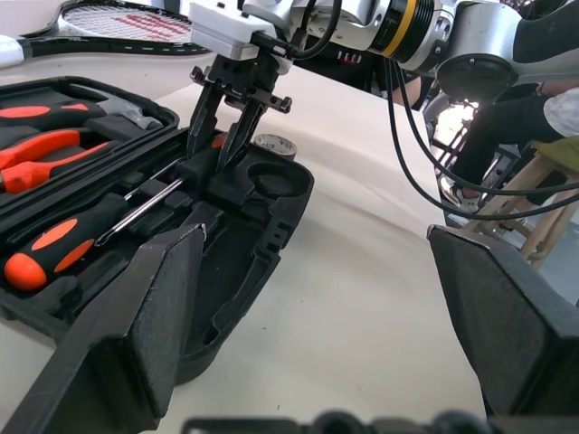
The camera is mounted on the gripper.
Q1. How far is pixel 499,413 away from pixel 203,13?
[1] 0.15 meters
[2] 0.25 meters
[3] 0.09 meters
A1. 2

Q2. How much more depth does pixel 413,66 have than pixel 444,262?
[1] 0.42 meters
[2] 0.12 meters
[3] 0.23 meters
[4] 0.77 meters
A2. 3

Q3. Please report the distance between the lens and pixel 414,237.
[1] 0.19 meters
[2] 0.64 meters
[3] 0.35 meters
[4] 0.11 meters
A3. 3

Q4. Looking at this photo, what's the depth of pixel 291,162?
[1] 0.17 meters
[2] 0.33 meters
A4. 2

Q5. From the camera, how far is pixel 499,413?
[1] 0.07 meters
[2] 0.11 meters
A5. 1

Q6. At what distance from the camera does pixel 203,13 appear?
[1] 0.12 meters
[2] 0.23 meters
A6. 2

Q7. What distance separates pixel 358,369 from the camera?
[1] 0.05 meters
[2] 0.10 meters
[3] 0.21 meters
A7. 3

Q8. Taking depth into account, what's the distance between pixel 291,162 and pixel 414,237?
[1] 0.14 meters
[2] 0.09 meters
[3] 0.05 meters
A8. 1

